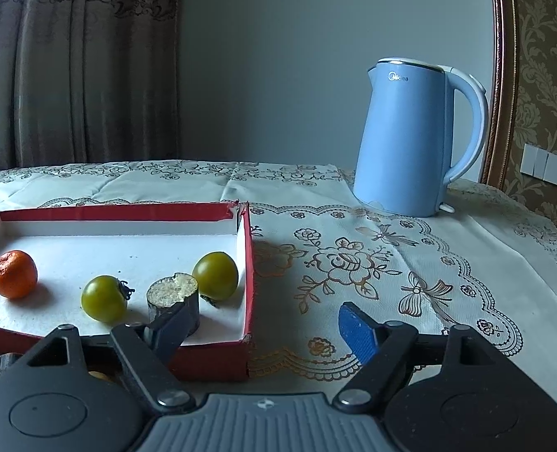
Say the depth of the blue kettle at (412, 137).
Options: 0.087 m | 0.401 m | 0.186 m
-> 0.401 m
What distance separates the embroidered tablecloth at (391, 272) from the camera?
Options: 0.138 m | 0.284 m | 0.588 m
-> 0.284 m
What depth would a depth sensor at the camera report for the stub at (173, 293)?
Options: 0.283 m | 0.125 m | 0.188 m | 0.427 m
-> 0.188 m
The point at (295, 43) — depth?
Options: 1.033 m | 0.347 m | 1.781 m | 0.599 m
-> 1.033 m
In terms of depth, which comes first from the camera: the point at (510, 118) or the point at (431, 248)?
Options: the point at (510, 118) | the point at (431, 248)
-> the point at (431, 248)
Compute the depth of the point at (157, 224) in camera coordinates.
Options: 0.159 m | 0.310 m | 0.605 m
-> 0.310 m
